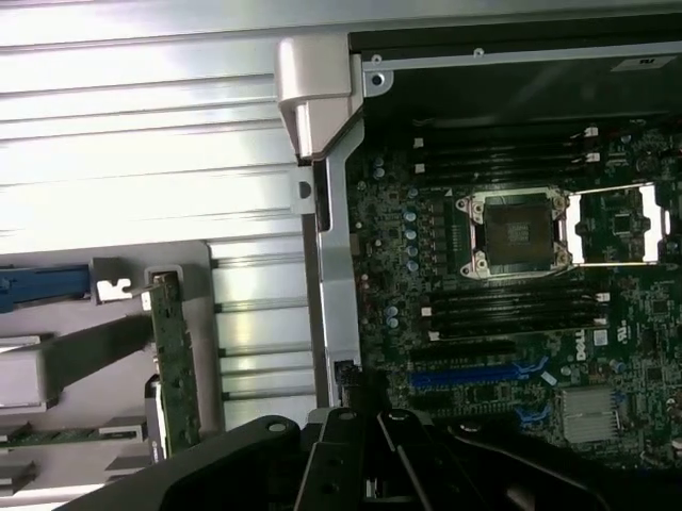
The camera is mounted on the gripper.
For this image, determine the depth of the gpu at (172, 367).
30.3 cm.
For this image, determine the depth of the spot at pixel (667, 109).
34.1 cm.
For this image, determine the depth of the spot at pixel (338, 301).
20.2 cm.
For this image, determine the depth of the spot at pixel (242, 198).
36.6 cm.
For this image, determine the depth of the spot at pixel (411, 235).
34.4 cm.
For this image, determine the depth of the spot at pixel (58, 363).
23.8 cm.
